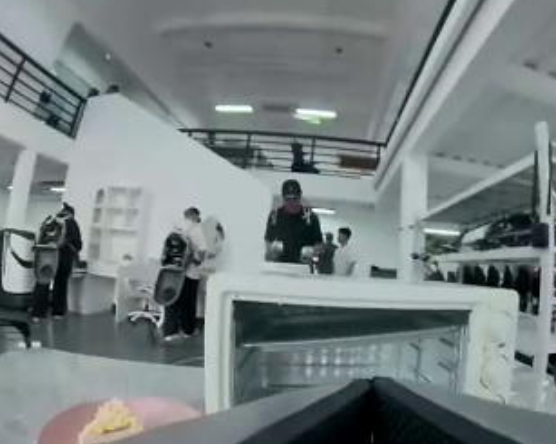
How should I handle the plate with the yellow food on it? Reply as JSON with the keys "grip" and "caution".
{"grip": "hold the plate by its rim", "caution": "keep it level so the food does not slide off"}
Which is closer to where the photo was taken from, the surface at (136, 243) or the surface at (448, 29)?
the surface at (448, 29)
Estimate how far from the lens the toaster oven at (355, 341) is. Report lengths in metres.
0.34 metres
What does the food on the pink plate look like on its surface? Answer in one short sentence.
It is a pale yellow heap with a lumpy, uneven surface.
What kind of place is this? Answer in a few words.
A large indoor workspace with a balcony
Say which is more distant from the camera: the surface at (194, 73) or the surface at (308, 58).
the surface at (194, 73)
